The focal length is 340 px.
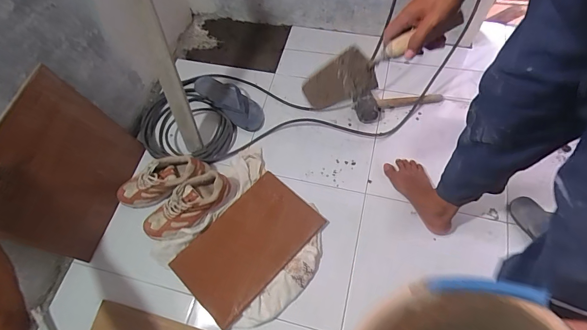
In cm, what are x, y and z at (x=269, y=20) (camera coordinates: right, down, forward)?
(-9.8, -59.1, 139.6)

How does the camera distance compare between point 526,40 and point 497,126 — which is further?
point 497,126

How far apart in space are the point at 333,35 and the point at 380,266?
2.891 ft

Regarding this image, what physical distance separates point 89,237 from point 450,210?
1.047m

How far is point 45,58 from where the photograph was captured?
0.834 metres

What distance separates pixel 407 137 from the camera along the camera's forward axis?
3.670 feet

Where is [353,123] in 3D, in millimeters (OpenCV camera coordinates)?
(200, -140, 1150)

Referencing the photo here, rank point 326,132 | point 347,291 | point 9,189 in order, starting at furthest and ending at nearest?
point 326,132
point 347,291
point 9,189

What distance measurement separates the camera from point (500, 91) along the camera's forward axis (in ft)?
1.968

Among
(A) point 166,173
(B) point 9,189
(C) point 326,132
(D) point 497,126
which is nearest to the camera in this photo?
(D) point 497,126

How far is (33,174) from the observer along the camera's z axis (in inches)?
31.63

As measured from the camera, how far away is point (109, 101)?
3.518 ft

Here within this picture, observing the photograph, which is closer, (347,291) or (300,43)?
(347,291)

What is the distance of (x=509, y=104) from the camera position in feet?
1.925

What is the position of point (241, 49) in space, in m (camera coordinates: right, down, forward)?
(-0.206, -0.458, 1.362)

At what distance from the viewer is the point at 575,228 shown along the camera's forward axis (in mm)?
429

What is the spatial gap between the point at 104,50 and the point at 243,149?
1.631 ft

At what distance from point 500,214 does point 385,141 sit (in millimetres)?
389

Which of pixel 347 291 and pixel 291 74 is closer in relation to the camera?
pixel 347 291

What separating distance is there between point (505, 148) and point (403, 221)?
0.411m

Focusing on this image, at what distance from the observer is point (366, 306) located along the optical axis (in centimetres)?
91.2

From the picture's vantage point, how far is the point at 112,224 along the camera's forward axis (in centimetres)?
104.2

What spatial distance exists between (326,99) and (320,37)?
786mm
